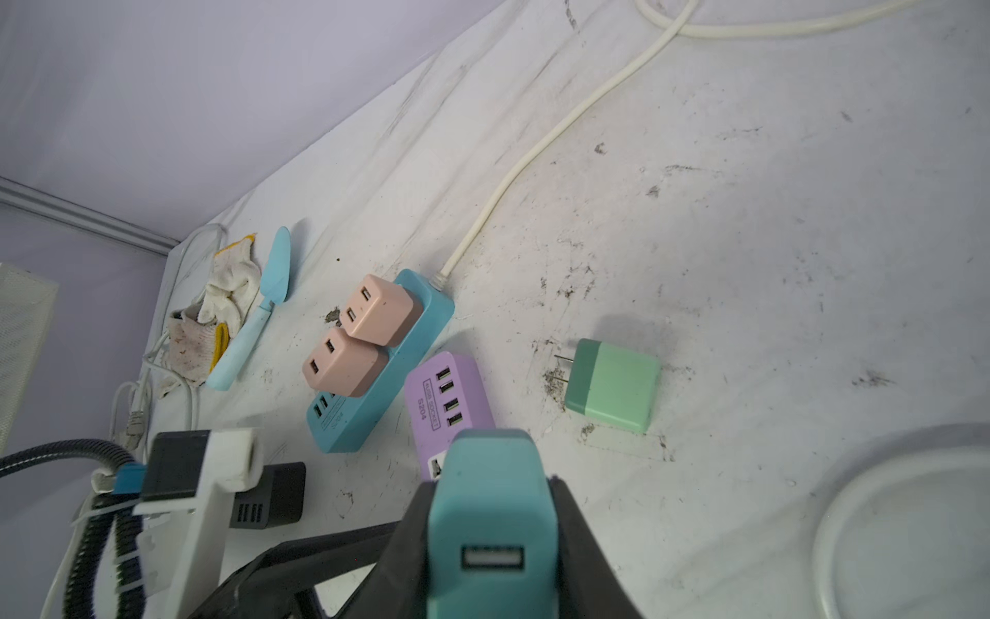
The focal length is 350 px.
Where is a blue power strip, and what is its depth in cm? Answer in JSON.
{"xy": [342, 420], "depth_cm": 29.1}
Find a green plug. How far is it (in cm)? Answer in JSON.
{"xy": [613, 375], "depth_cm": 19.7}
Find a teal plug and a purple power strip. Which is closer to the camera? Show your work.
Teal plug: at (493, 514), depth ≈ 7.1 cm
Purple power strip: at (448, 407), depth ≈ 24.4 cm
Compare the depths: 7.1 < 24.4
Closer to the camera: teal plug
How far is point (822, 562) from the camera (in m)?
0.157
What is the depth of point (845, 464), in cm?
16.1
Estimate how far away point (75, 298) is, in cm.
60.6
